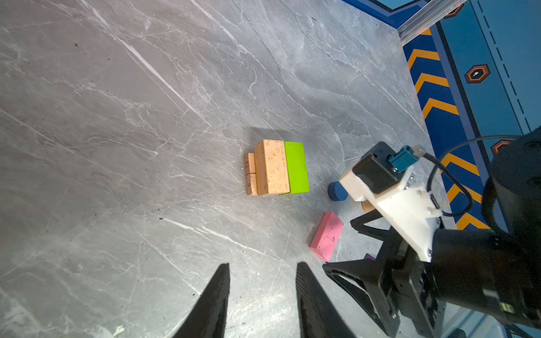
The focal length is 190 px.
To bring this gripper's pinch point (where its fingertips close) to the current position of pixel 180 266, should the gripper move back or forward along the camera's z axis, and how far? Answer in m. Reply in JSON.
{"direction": "forward", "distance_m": 0.102}

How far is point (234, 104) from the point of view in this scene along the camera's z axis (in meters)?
0.265

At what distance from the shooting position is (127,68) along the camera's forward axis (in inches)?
8.36

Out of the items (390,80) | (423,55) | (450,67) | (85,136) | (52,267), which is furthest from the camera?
(423,55)

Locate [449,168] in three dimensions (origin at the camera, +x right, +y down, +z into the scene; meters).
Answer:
(0.559, 0.006, 0.569)

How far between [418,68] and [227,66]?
0.676 m

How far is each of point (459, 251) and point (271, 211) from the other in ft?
0.591

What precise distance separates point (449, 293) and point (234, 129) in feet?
0.848

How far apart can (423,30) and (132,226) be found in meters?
0.881

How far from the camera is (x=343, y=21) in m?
0.450

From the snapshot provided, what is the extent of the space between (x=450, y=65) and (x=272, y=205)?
2.257 feet

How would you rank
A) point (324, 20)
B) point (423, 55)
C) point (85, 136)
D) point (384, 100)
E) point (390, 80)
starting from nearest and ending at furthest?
point (85, 136)
point (324, 20)
point (384, 100)
point (390, 80)
point (423, 55)

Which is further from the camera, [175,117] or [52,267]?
[175,117]

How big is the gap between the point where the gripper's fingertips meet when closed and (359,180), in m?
0.125

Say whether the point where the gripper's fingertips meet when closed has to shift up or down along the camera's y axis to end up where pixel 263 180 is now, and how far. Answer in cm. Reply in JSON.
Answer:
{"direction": "up", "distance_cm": 3.5}

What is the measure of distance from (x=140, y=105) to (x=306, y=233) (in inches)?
10.27

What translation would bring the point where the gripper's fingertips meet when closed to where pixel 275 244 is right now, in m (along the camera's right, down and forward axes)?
(0.017, 0.046, 0.156)

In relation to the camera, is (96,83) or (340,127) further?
(340,127)

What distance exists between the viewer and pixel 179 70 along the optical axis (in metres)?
0.239

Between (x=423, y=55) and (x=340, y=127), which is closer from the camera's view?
(x=340, y=127)

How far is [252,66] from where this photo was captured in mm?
295

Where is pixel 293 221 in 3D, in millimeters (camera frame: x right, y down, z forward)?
(42, 74, 269)

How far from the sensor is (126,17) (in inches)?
8.79

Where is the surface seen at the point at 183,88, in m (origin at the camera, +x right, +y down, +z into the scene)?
(-0.100, -0.091, 0.238)

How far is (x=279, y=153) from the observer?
0.751ft

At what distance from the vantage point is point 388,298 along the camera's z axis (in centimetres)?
16.2

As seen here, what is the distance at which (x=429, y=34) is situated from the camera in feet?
1.932
